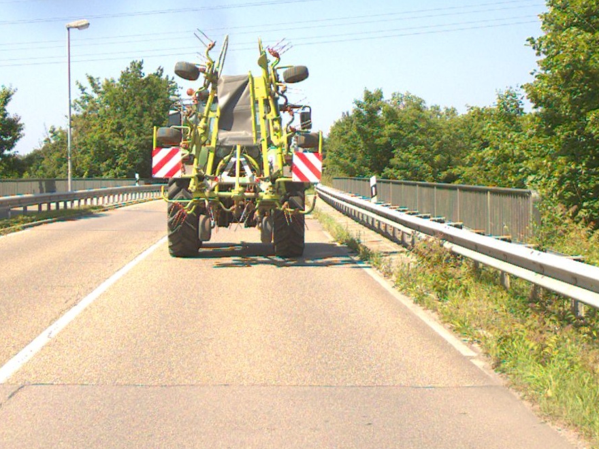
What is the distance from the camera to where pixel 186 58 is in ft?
54.4

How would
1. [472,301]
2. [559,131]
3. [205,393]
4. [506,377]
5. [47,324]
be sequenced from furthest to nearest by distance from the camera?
1. [559,131]
2. [472,301]
3. [47,324]
4. [506,377]
5. [205,393]

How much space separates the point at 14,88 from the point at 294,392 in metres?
47.6

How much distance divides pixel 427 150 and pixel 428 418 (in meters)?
52.8

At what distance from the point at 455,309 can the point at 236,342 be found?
2583 millimetres

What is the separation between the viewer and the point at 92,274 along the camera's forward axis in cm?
1491

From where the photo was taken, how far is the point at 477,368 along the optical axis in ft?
27.0

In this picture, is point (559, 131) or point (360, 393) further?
point (559, 131)

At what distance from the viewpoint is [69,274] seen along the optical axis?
48.6ft

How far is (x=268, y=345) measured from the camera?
9.14 metres

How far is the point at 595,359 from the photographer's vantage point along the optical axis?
26.2 ft

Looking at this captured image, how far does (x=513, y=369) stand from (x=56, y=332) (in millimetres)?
4105

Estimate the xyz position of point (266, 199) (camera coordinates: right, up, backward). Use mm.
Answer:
(-499, 355, -16399)

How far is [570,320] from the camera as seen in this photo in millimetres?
8604

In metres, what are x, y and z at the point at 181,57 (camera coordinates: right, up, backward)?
(-1.80, 2.43, -16.62)

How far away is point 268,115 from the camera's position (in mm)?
16659

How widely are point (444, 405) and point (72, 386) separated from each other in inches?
96.3

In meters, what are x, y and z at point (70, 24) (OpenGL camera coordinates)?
(-8.15, 6.77, -38.50)

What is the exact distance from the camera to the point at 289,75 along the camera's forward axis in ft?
55.3

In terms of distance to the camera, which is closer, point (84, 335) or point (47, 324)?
point (84, 335)

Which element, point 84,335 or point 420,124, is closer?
point 84,335

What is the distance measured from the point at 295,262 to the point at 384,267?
73.5 inches

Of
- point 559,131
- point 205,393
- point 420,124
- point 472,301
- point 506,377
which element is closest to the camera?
point 205,393
